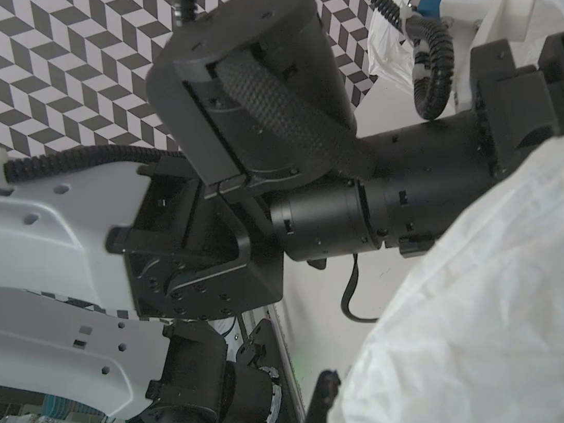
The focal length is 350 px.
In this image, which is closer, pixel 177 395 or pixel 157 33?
pixel 177 395

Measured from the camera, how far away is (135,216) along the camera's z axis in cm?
17.3

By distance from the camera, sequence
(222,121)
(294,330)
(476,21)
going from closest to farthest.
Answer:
(222,121) → (476,21) → (294,330)

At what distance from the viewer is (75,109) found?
0.486 metres

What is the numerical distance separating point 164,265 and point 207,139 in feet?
0.217

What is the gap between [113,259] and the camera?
0.549 feet

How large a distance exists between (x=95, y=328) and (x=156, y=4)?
14.05 inches

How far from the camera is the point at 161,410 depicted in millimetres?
329

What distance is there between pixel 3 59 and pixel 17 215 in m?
0.389

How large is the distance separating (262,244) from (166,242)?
0.147 feet

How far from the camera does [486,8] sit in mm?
152

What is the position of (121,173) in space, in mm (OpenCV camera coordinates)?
(-81, -19, 188)

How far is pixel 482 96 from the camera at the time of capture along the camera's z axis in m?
0.118

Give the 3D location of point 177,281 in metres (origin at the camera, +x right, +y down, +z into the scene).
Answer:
(-0.049, 0.031, 0.177)

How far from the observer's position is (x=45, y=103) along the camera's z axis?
0.475 metres

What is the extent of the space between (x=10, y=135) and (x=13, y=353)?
0.325 meters

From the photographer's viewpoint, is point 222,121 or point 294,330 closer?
point 222,121

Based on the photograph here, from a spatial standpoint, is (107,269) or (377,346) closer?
(377,346)

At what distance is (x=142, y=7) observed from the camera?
0.436 metres

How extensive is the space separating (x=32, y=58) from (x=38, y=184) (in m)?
0.371

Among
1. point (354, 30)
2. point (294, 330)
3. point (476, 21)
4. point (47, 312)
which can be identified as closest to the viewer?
point (476, 21)

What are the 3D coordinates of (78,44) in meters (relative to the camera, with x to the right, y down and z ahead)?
(-0.250, -0.197, 0.445)

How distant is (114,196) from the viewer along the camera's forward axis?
0.177 metres
